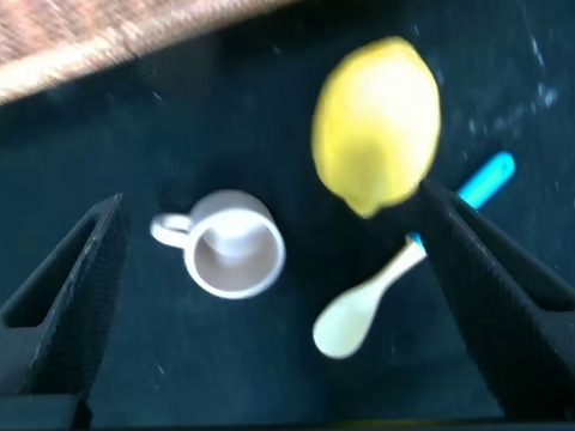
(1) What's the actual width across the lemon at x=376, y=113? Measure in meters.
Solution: 0.068
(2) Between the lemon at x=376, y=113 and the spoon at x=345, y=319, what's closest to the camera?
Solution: lemon
